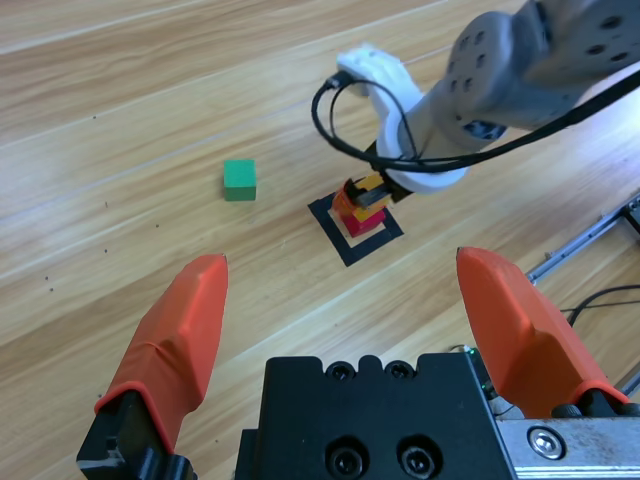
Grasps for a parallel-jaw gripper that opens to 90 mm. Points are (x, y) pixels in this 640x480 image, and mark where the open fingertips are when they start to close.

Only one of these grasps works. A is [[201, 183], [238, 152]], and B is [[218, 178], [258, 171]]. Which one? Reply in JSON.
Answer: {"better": "B", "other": "slips"}

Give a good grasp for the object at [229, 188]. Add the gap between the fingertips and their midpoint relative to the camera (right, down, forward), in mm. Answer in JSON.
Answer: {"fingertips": [[217, 185], [262, 184]], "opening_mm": 60, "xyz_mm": [-106, -79, 532]}

